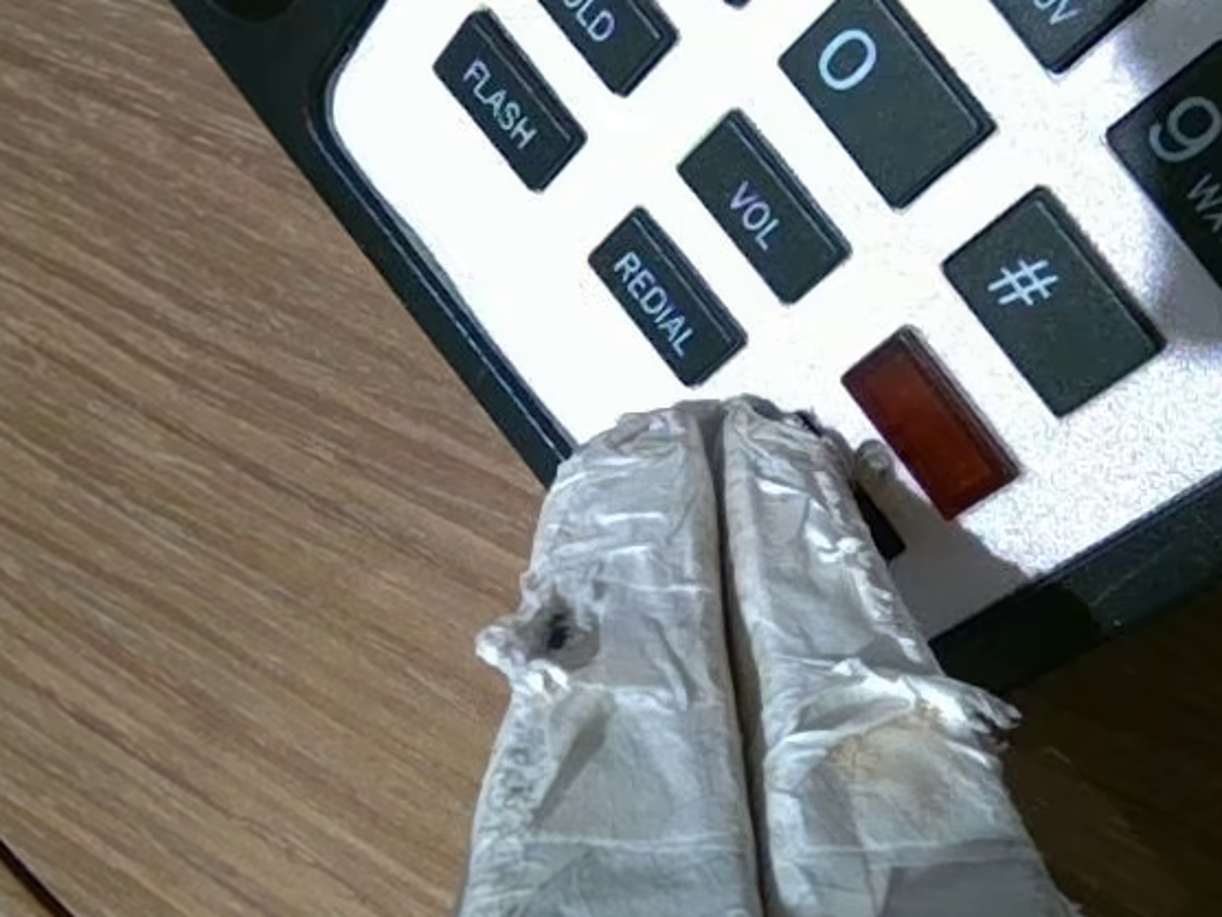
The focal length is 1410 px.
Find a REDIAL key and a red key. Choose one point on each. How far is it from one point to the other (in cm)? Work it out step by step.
REDIAL key: at (665, 301), depth ≈ 12.1 cm
Red key: at (926, 420), depth ≈ 11.4 cm
Difference across the image ≈ 2.3 cm
Depth difference = 12.1 - 11.4 = 0.7 cm
Total distance = √(difference across the image² + depth difference²) = √(2.3² + 0.7²) = 2.4 cm
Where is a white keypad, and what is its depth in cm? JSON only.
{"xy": [1038, 119], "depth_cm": 9.9}
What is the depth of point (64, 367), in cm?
20.8
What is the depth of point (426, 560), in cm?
18.7
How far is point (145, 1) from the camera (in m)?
0.177
